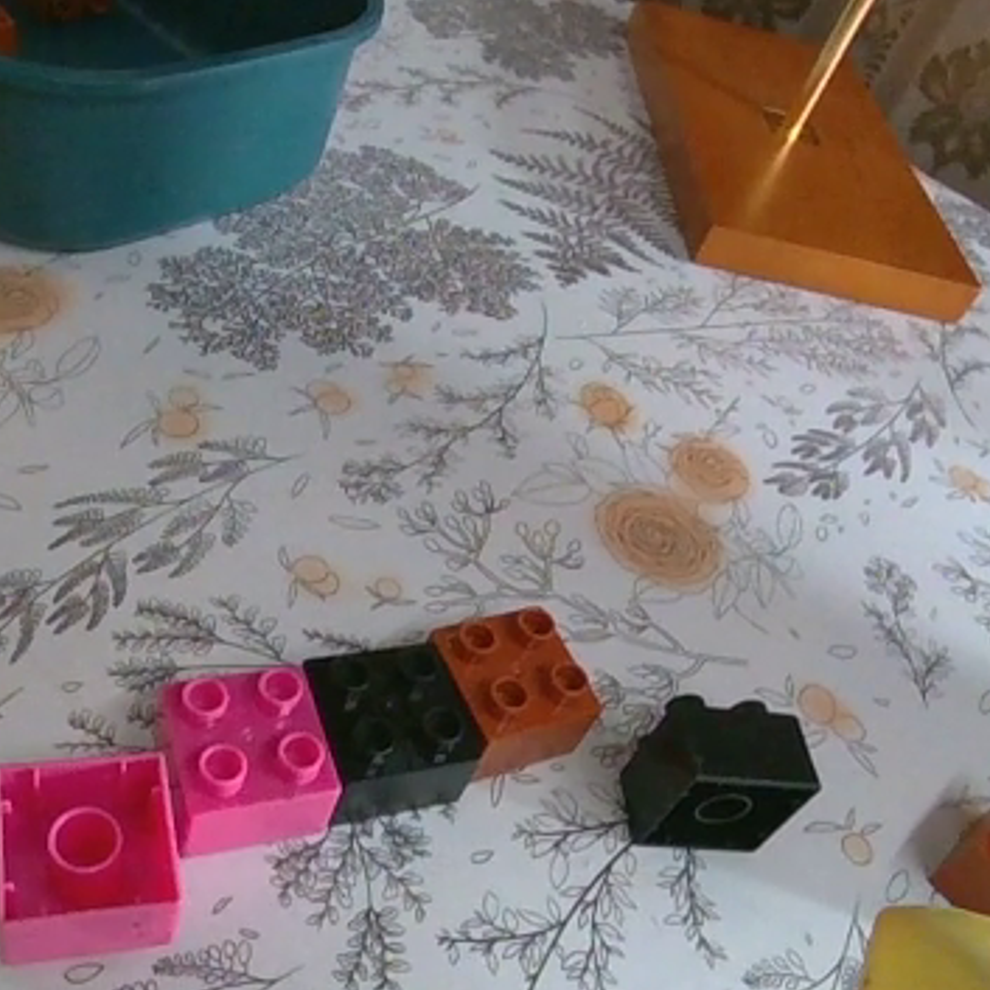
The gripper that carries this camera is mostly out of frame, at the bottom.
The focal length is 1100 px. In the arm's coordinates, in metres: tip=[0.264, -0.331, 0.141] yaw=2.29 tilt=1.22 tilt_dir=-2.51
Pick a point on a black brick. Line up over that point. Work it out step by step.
Black brick: pixel (724, 772)
Where the gripper would land: below the picture
Error right in the picture ~ 0.091 m
Error up in the picture ~ 0.089 m
Picture right, in the arm's axes = (cos(yaw), sin(yaw)) = (cos(2.29), sin(2.29)) = (-0.659, 0.752)
Picture up, in the arm's axes = (-sin(yaw), cos(yaw)) = (-0.752, -0.659)
Move = error right * picture right + error up * picture up = 0.091 * (-0.659, 0.752) + 0.089 * (-0.752, -0.659) = (-0.127, 0.010) m
Target = tip + move = (0.264, -0.331) + (-0.127, 0.010) = (0.137, -0.321) m
Distance to move = sqrt((-0.127)**2 + 0.010**2) = 0.127 m
Lined up before moving (within 0.02 m)? 0.127 >= 0.02, so no
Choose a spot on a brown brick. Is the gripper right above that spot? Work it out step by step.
Brown brick: pixel (514, 688)
Where the gripper would land: below the picture
Error right in the picture ~ 0.049 m
Error up in the picture ~ 0.110 m
Picture right, in the arm's axes = (cos(yaw), sin(yaw)) = (cos(2.29), sin(2.29)) = (-0.659, 0.752)
Picture up, in the arm's axes = (-sin(yaw), cos(yaw)) = (-0.752, -0.659)
Move = error right * picture right + error up * picture up = 0.049 * (-0.659, 0.752) + 0.110 * (-0.752, -0.659) = (-0.115, -0.036) m
Target = tip + move = (0.264, -0.331) + (-0.115, -0.036) = (0.149, -0.367) m
Distance to move = sqrt((-0.115)**2 + (-0.036)**2) = 0.121 m
Lined up (within 0.02 m)? 0.121 >= 0.02, so no
